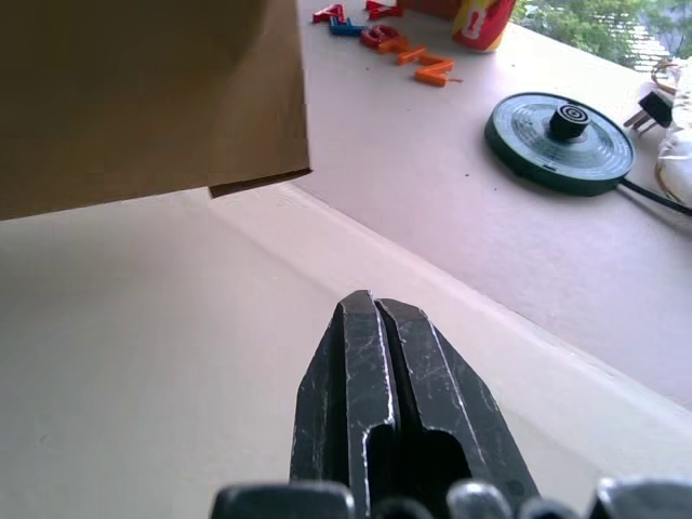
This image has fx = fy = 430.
Next: the spot at (520, 264) or the spot at (320, 424), which is closer to the camera?
The spot at (320, 424), it seems.
Determine the distance from the spot at (289, 277) to the spot at (462, 298). Round it.
roughly 10 centimetres
Along the viewing direction, how far away is the spot at (526, 172)? Round it.
Maybe 33 centimetres.
